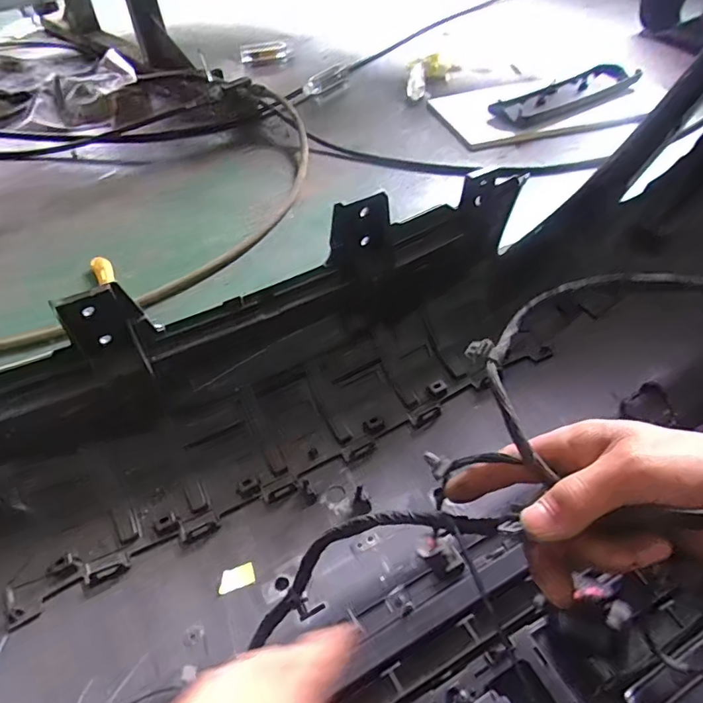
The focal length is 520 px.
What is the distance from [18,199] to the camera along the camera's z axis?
1.321 meters

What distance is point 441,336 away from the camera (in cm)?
79.4

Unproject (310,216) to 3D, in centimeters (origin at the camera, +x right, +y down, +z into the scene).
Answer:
(-9.1, -30.4, 116.3)

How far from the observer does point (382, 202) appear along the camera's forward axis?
67.4cm

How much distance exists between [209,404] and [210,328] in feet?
0.348

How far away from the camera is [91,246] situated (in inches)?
48.33

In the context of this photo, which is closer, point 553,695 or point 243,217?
point 553,695

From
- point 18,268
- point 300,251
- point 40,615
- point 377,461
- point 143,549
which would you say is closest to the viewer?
point 40,615

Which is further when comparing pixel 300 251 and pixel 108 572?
pixel 300 251

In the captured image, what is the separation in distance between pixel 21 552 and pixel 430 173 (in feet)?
3.712

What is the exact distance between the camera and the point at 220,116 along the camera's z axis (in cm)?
156.6

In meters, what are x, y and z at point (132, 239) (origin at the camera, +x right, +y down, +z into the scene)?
(-0.513, -0.262, 1.215)

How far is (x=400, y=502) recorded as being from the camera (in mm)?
662

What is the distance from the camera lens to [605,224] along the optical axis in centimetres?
81.0

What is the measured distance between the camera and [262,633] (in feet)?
1.493

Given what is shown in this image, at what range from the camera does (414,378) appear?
2.552 feet

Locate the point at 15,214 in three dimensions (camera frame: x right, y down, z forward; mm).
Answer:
(-834, -341, 1286)

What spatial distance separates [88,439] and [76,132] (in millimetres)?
1423

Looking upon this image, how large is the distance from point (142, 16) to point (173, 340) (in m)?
1.709

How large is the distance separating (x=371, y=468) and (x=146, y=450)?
0.298 metres

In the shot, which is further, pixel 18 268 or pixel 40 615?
pixel 18 268

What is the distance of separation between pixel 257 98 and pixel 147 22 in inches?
25.54

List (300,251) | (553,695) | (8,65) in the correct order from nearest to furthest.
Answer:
(553,695) → (300,251) → (8,65)
